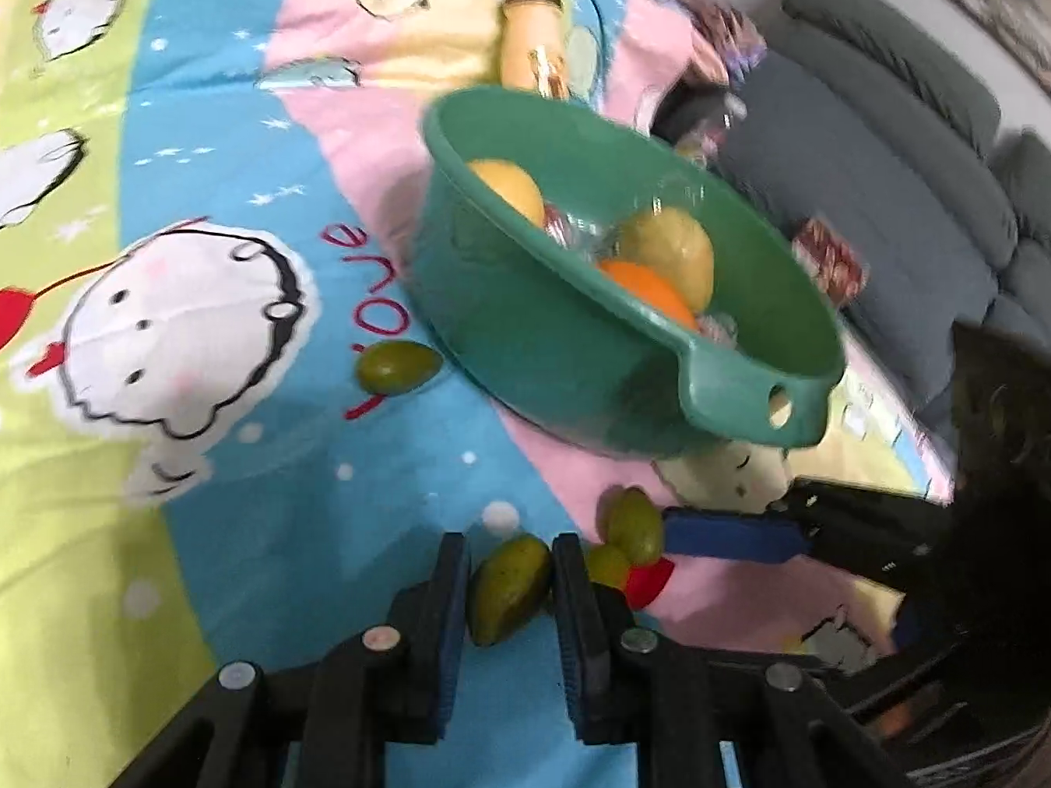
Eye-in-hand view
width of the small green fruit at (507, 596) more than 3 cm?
No.

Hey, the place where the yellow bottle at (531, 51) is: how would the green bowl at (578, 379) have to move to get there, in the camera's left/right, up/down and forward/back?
0.3 cm left; 35.9 cm up; 22.6 cm forward.

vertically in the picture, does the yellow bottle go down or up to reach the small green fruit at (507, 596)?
Down.

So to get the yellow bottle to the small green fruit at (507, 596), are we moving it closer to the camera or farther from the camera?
Closer.

